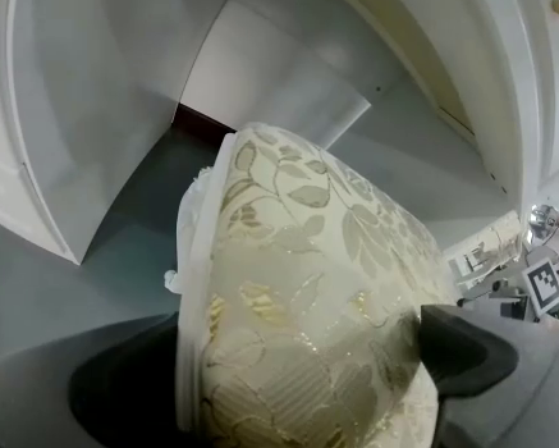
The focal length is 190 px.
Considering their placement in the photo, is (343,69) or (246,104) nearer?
(343,69)

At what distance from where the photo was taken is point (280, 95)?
763mm

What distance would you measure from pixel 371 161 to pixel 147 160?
692mm

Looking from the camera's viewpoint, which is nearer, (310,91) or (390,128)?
(390,128)

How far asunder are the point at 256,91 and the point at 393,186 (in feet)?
2.276

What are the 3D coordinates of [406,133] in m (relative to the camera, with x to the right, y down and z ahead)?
(0.354, -0.263, 0.449)

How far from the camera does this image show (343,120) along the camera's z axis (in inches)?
29.59

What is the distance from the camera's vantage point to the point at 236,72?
67.9 centimetres

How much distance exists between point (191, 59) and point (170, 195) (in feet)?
1.257

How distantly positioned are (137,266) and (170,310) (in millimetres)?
119

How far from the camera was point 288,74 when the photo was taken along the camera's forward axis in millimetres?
693

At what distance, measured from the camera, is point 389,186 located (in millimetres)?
464

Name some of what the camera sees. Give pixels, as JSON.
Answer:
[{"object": "white cabinet panel", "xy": [69, 100]}, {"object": "cushion", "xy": [299, 344]}]

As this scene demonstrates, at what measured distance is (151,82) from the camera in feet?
0.956

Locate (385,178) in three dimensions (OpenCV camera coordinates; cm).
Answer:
(29.5, -13.0, 48.3)

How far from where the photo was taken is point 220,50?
1.960ft

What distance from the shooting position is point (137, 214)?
44.3 cm

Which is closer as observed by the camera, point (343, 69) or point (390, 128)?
point (390, 128)
